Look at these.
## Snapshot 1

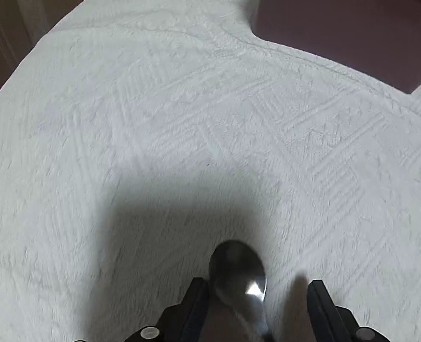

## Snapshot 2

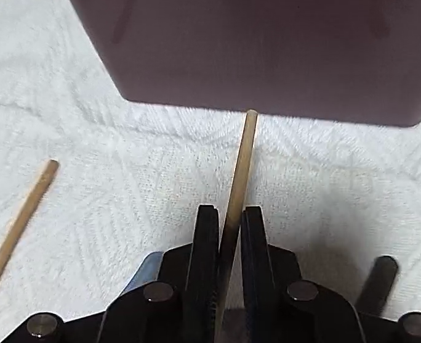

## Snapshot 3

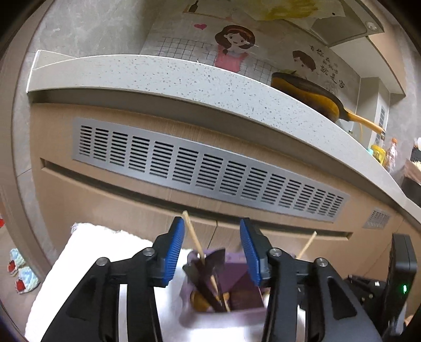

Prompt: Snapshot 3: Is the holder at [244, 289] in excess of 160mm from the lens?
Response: yep

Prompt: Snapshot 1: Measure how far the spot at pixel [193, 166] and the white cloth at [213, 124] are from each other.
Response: 32mm

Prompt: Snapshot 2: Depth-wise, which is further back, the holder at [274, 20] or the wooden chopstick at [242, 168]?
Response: the wooden chopstick

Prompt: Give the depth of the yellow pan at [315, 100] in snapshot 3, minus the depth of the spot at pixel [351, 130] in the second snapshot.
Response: 187mm

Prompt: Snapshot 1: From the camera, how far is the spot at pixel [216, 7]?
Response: 229mm

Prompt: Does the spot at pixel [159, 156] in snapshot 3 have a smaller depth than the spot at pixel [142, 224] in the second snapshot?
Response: nope

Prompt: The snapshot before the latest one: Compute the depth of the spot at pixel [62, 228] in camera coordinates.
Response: 189mm

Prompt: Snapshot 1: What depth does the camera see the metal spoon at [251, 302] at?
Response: 104mm

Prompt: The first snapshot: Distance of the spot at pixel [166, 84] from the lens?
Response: 175mm

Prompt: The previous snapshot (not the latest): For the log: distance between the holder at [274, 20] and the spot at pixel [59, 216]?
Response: 146mm

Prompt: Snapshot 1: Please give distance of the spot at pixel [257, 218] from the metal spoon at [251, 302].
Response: 47mm

